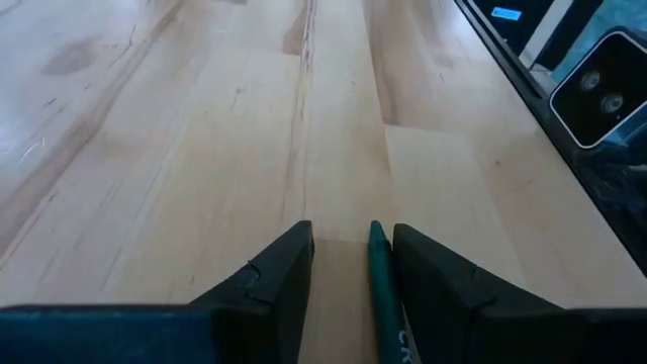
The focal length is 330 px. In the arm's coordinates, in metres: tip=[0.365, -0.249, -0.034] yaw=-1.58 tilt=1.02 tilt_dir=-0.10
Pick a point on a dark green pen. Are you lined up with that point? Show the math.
Dark green pen: at (379, 288)
Spot straight below the gripper: (351, 251)
Gap right in the picture ≈ 0.006 m
Gap up in the picture ≈ -0.016 m
Picture right, in the arm's axes = (cos(yaw), sin(yaw)) = (cos(-1.58), sin(-1.58)) = (-0.009, -1.000)
Picture up, in the arm's axes = (-sin(yaw), cos(yaw)) = (1.000, -0.009)
Move = gap right × picture right + gap up × picture up = 0.006 × (-0.009, -1.000) + (-0.016) × (1.000, -0.009) = (-0.016, -0.006) m
New position = tip + move = (0.365, -0.249) + (-0.016, -0.006) = (0.349, -0.255) m
Length of the move = √((-0.016)² + (-0.006)²) = 0.017 m
Lined up (within 0.02 m)? 0.017 < 0.02, so yes
